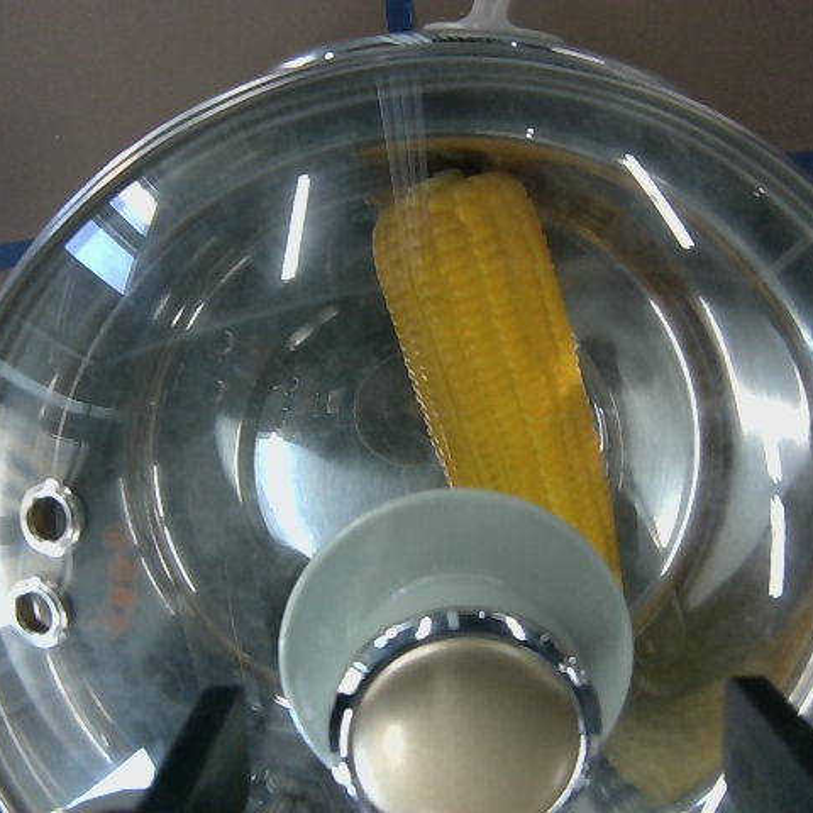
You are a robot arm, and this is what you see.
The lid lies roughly fourteen centimetres from the fingertips.
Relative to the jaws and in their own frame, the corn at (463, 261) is zero centimetres left, nine centimetres up and five centimetres forward.
